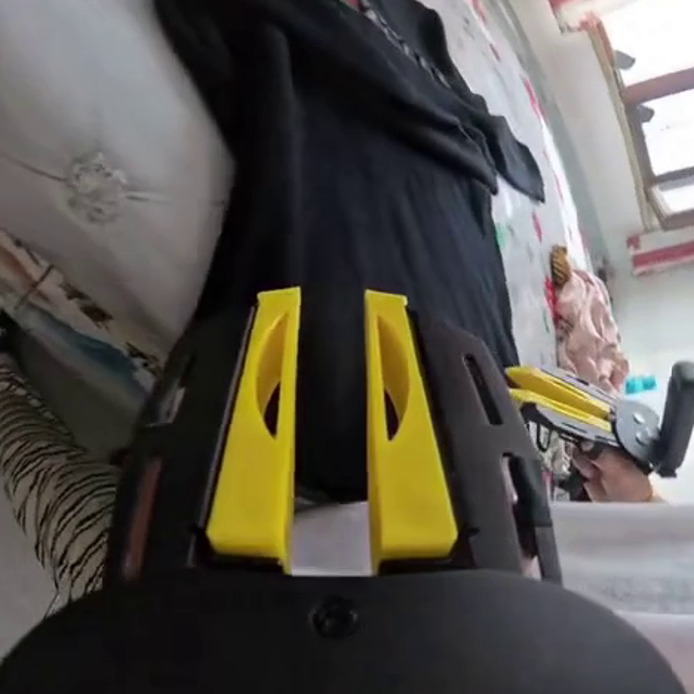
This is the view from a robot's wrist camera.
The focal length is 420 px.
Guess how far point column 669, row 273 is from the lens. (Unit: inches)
About 78.3 inches.

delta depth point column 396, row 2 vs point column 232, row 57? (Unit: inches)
About 9.5 inches.

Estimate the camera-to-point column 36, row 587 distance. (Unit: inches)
About 24.1 inches.

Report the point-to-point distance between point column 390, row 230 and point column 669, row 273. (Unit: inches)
About 99.0 inches.

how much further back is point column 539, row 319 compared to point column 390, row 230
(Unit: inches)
About 16.2 inches.

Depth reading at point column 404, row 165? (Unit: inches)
About 13.8 inches.

